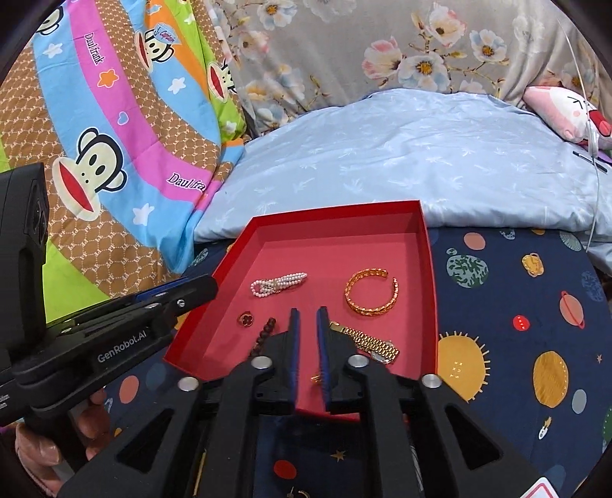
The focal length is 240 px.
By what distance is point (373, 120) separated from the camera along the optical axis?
2.204 ft

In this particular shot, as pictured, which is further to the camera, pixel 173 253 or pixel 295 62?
pixel 295 62

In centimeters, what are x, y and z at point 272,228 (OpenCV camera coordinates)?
(-5.3, -4.4, 35.3)

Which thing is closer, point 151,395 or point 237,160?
point 151,395

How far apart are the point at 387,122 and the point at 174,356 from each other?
76.2 cm

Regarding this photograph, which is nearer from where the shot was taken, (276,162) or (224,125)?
(276,162)

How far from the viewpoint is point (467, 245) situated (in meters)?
0.245

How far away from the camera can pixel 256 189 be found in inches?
18.13

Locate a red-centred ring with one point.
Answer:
[245, 319]

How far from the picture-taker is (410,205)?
0.869 feet

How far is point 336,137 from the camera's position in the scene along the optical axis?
605mm

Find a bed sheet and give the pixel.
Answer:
(516,307)

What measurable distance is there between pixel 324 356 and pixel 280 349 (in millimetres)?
18

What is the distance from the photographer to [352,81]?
780 mm

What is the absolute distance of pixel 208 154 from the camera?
575 millimetres

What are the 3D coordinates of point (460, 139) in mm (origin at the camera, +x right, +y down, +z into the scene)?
(354, -273, 414)

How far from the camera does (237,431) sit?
4.9 centimetres

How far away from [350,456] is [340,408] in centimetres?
11.8

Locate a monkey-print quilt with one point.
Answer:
(115,153)

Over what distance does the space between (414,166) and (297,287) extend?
0.284 m
